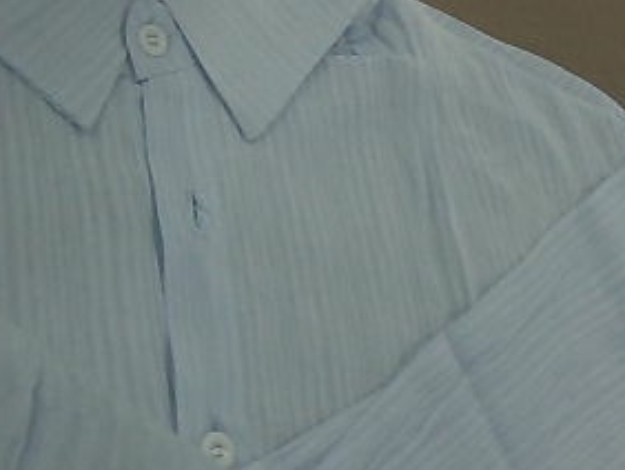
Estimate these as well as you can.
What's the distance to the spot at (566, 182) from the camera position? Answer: about 46.8 cm
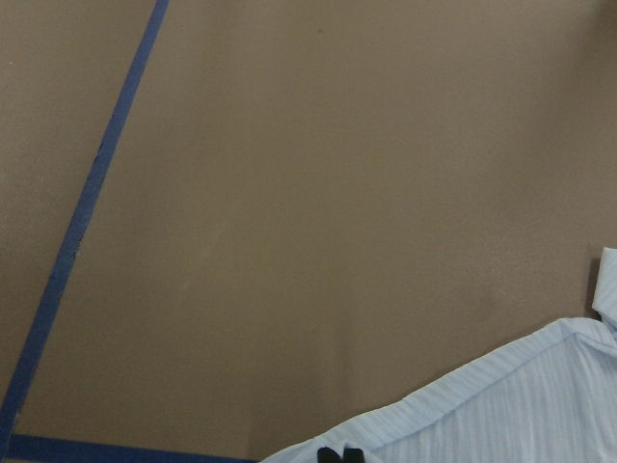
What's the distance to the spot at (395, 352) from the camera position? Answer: about 22.2 cm
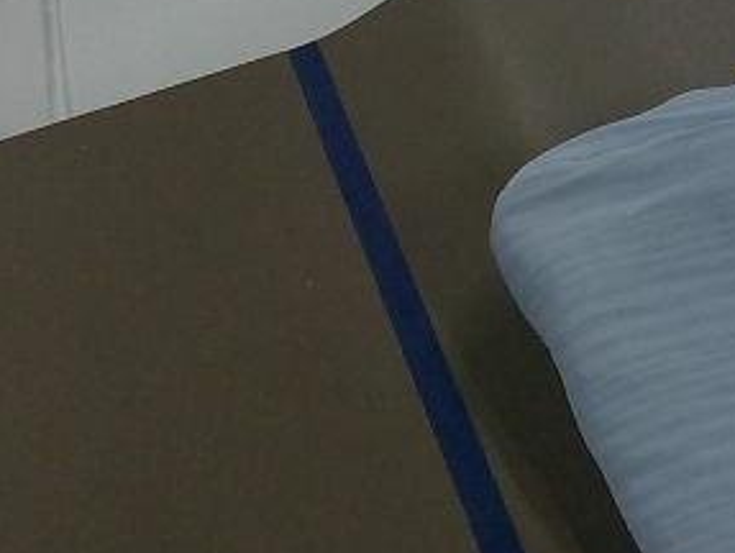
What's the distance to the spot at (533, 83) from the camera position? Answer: about 36.0 cm
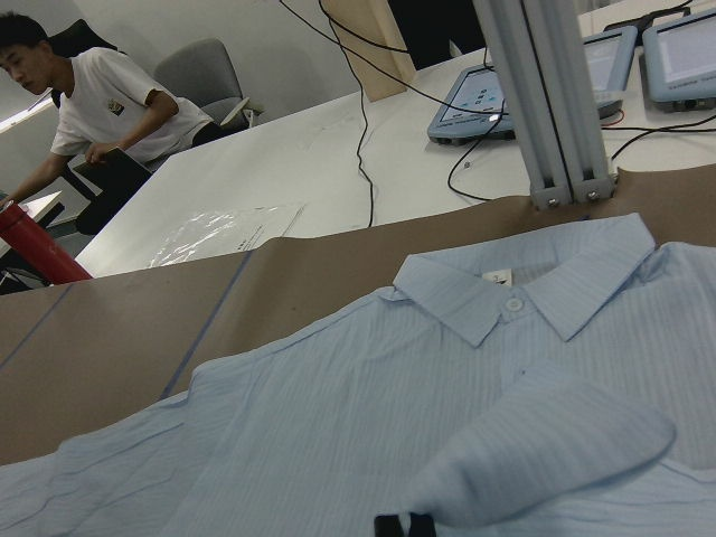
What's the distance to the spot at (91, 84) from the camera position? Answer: about 189.6 cm
